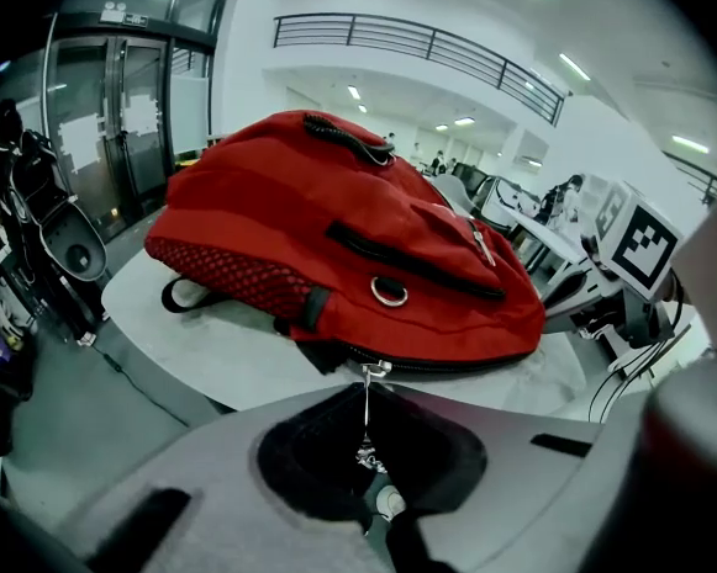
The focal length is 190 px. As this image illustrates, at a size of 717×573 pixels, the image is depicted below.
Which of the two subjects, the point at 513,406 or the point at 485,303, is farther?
the point at 485,303

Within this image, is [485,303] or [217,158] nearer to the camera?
[217,158]

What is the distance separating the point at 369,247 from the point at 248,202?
0.278 feet

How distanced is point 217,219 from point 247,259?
1.43 inches

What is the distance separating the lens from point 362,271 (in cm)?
13.5

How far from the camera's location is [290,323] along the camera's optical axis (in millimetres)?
122

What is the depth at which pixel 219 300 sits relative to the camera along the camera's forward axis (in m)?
0.13

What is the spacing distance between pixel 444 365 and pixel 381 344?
0.05 m

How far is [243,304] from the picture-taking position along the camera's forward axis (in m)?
0.14

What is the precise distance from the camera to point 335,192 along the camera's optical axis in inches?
4.38

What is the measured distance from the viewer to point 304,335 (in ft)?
0.39

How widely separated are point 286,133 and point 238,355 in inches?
5.81

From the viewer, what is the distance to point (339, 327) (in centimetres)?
11.8

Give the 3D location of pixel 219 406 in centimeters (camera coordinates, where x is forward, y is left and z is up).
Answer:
(8.6, 8.6, -7.2)

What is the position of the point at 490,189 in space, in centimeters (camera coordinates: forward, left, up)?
(284.2, -244.3, 184.4)

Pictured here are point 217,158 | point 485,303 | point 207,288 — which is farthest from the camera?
point 485,303

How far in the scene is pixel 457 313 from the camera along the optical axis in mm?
151

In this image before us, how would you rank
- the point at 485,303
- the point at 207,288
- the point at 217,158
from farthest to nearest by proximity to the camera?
the point at 485,303, the point at 207,288, the point at 217,158

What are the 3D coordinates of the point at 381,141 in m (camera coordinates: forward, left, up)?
(0.163, -0.023, 0.149)

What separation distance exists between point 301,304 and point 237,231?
0.06m

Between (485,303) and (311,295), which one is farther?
(485,303)

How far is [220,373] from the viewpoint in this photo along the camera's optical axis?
9.8 cm

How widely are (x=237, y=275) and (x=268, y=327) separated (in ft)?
0.15
